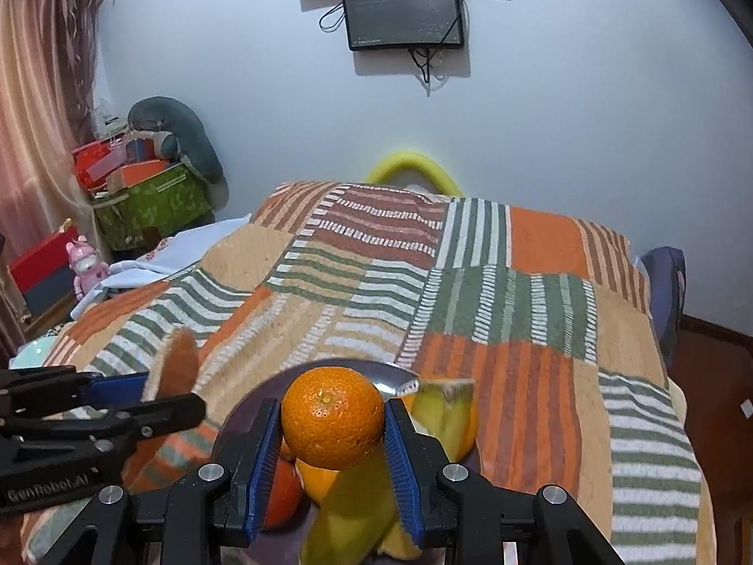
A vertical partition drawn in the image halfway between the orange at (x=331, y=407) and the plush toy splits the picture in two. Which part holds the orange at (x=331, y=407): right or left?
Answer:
Right
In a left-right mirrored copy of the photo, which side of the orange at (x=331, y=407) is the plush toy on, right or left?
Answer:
Right
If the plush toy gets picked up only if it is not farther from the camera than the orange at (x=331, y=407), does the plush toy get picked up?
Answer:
No
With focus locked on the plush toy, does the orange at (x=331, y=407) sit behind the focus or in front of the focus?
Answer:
In front of the focus
